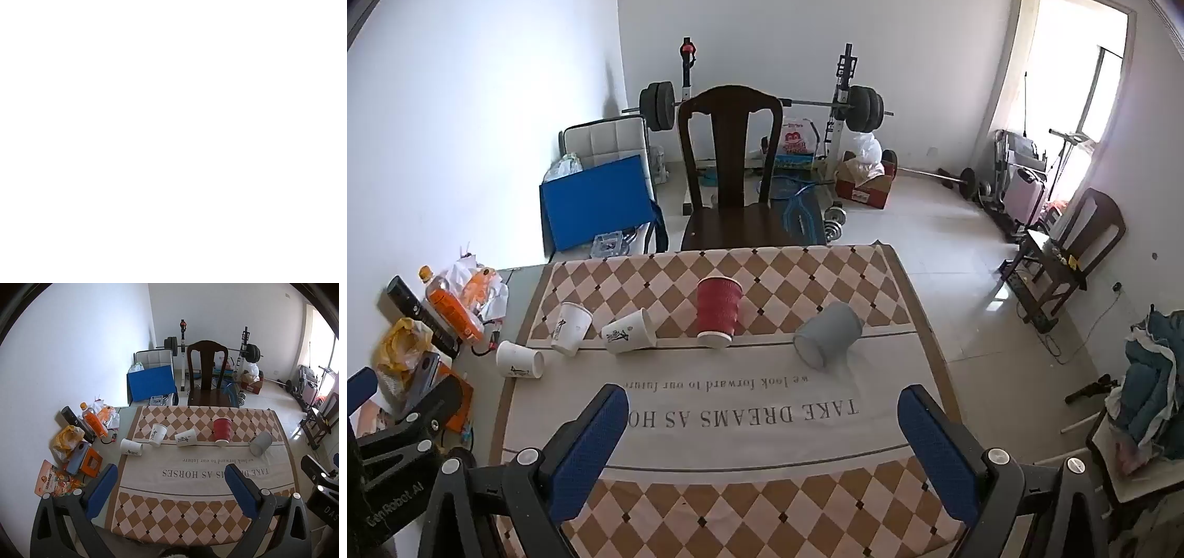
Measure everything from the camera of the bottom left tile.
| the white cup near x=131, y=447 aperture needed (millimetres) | 59 |
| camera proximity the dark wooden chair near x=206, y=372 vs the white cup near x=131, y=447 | white cup |
